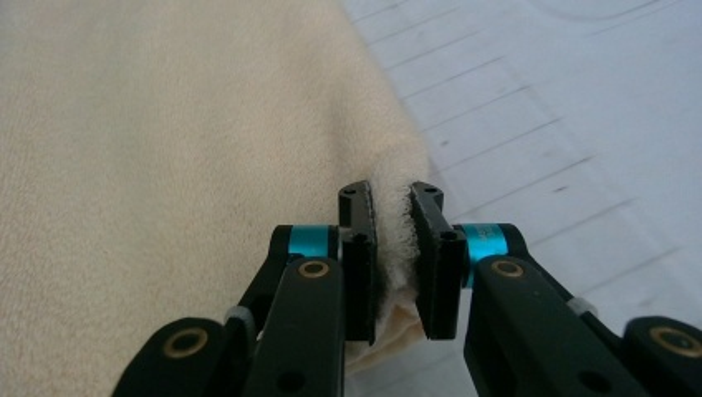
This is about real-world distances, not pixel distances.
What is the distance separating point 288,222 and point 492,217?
0.231ft

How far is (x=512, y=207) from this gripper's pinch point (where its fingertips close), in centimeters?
5.0

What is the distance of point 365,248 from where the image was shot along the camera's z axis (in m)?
0.076

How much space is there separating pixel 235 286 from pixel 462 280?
0.229 ft

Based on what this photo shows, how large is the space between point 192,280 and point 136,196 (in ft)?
0.179

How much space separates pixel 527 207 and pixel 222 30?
0.559ft

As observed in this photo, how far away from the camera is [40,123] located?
0.592ft

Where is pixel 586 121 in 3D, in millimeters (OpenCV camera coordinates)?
(90, -29, 136)

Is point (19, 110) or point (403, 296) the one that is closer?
point (403, 296)

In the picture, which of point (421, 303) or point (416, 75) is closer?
point (421, 303)

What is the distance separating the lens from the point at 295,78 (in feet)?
0.539

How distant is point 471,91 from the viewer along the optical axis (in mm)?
151

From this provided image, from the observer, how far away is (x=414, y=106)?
152 millimetres

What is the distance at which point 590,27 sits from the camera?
15.6 cm

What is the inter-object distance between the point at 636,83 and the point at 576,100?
0.077 ft

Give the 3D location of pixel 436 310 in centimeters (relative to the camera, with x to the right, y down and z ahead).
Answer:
(1.9, 2.5, 7.9)

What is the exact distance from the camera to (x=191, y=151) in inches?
6.08

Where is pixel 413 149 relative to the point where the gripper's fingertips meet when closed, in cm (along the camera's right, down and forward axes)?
(1.1, -2.2, 0.2)

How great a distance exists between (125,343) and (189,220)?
44 mm

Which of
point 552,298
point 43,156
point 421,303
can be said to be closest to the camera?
point 552,298

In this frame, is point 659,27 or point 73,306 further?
point 659,27

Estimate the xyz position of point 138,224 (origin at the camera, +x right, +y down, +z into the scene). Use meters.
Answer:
(-0.081, 0.010, 0.137)

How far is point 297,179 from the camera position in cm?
13.3

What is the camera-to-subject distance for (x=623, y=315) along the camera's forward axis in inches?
4.18

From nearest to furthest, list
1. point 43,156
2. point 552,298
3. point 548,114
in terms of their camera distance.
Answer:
point 552,298, point 548,114, point 43,156

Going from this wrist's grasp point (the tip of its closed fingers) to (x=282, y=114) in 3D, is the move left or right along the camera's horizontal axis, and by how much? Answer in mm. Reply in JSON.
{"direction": "left", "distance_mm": 38}

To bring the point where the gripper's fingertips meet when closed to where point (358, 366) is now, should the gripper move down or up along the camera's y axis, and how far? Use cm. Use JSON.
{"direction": "down", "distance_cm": 3.6}
